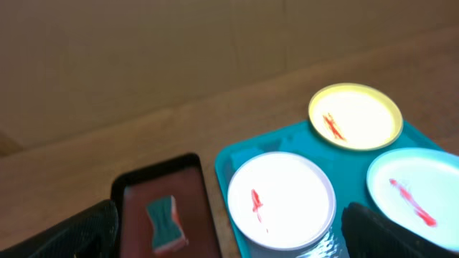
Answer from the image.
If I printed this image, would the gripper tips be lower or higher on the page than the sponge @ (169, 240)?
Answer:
higher
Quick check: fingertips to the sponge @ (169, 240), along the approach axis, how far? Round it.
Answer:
8 inches
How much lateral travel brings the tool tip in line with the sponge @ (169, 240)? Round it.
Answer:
left 4 inches
